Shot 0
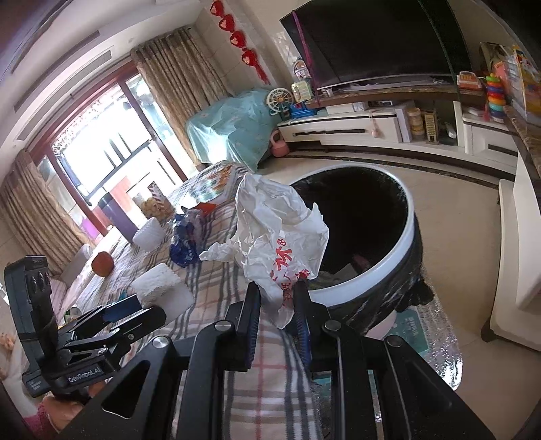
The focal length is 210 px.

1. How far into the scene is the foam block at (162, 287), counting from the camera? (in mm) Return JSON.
{"answer_mm": 163}
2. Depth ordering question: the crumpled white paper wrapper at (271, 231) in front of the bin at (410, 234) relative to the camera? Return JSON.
{"answer": true}
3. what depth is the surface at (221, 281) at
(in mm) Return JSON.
{"answer_mm": 242}
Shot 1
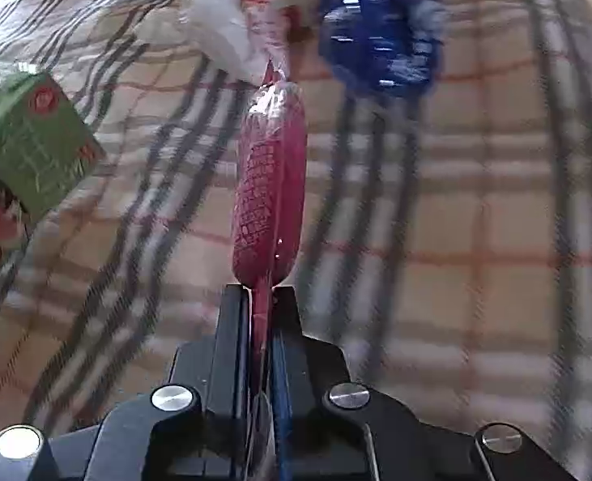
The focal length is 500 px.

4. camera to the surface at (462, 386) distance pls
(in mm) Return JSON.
{"answer_mm": 120}
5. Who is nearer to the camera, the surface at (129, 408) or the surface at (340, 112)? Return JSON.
{"answer": "surface at (129, 408)"}
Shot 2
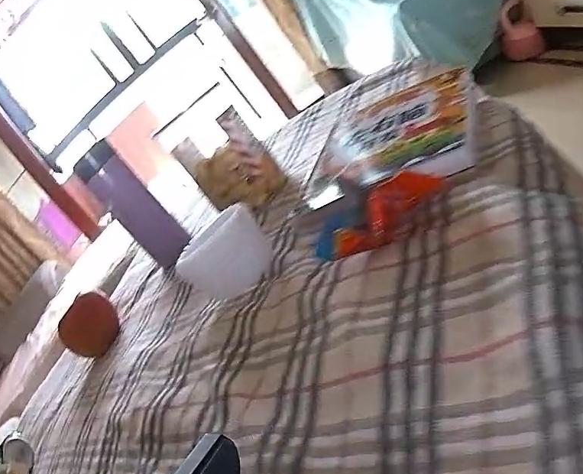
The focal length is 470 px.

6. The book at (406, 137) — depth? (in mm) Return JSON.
{"answer_mm": 376}
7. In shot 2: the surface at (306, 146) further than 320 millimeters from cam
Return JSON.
{"answer": true}
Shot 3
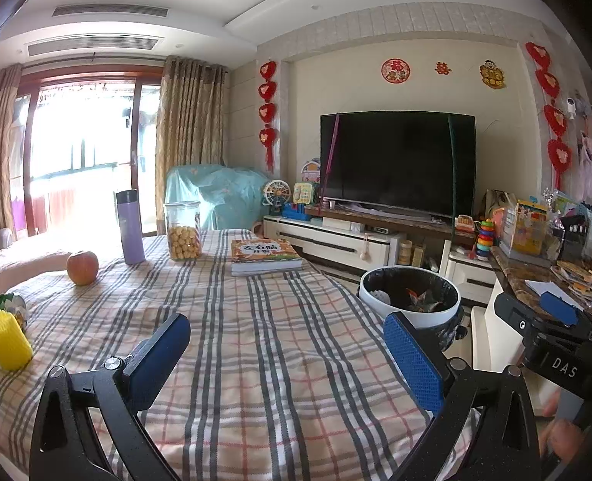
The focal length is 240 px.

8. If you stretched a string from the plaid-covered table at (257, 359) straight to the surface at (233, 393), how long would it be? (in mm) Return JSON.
{"answer_mm": 61}
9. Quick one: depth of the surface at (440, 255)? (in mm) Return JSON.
{"answer_mm": 1465}
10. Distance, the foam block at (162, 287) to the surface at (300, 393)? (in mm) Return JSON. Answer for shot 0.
{"answer_mm": 153}
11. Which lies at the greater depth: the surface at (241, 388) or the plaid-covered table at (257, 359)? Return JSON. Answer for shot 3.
{"answer": "plaid-covered table at (257, 359)"}
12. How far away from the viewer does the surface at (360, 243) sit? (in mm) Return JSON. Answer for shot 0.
{"answer_mm": 306}
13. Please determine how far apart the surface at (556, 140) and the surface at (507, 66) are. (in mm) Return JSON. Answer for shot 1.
{"answer_mm": 40}
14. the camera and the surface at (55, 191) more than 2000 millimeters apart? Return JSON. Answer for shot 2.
{"answer": true}
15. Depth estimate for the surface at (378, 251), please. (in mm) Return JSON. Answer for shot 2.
{"answer_mm": 299}
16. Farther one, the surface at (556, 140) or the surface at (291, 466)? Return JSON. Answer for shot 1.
{"answer": "surface at (556, 140)"}
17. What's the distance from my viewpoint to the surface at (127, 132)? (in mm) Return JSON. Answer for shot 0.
{"answer_mm": 2822}
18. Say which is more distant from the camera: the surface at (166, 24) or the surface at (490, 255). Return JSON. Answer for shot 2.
{"answer": "surface at (166, 24)"}
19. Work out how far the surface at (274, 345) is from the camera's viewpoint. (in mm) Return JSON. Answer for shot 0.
{"answer_mm": 170}
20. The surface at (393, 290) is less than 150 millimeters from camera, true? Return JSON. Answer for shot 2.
{"answer": false}
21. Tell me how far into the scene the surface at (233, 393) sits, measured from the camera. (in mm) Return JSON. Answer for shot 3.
{"answer_mm": 207}
